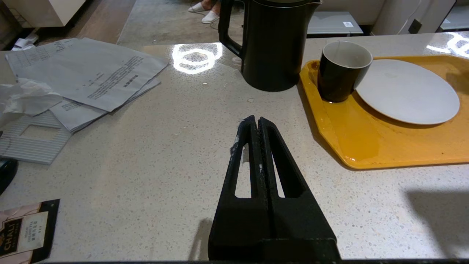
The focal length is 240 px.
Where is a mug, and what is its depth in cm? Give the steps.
Position in the image: (346, 58)
Edges: (320, 60), (359, 82)
Size in pixels = √((359 − 320)² + (82 − 60)²) = 45 px
Actual size ≈ 8.4 cm
Distance = focal length × actual size / size in pixels = 240 × 8.4 / 45 = 44.8 cm
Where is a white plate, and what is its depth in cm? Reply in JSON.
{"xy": [401, 89], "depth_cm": 51.9}
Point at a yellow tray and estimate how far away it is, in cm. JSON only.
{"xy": [375, 141], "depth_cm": 44.2}
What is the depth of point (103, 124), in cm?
47.3
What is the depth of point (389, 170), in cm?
40.6
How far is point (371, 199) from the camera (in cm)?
37.4
